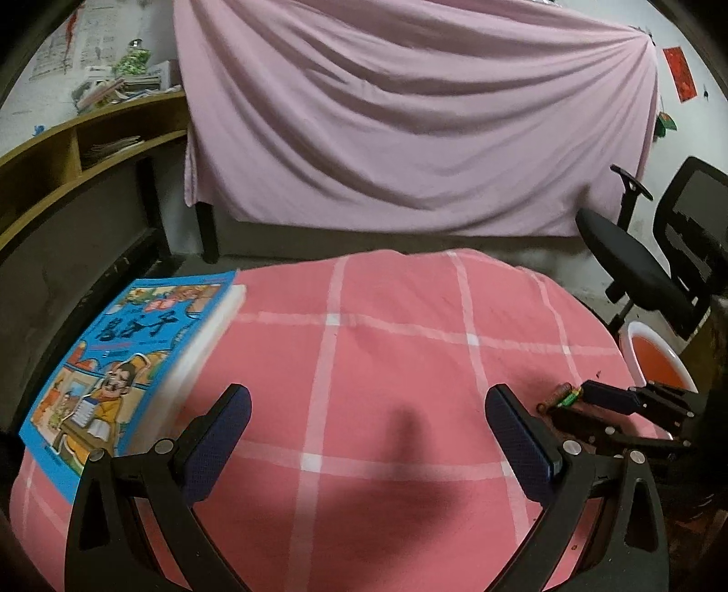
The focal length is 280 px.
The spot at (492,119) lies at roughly 68.3 centimeters from the camera.
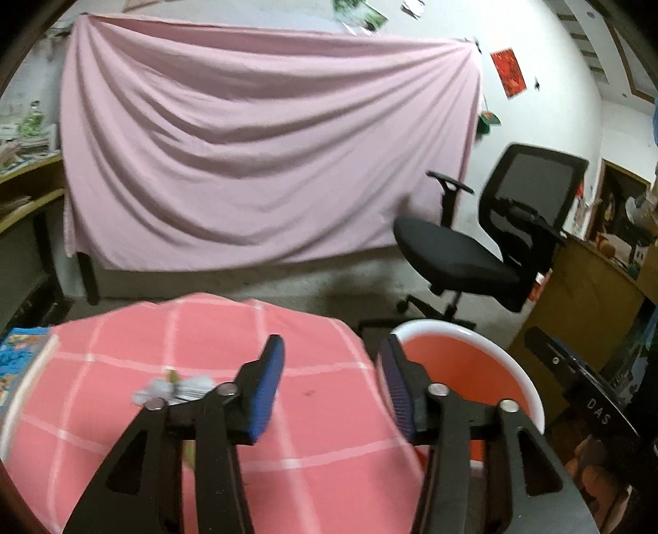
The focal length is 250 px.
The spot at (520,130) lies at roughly 109.0 centimeters from the camera.
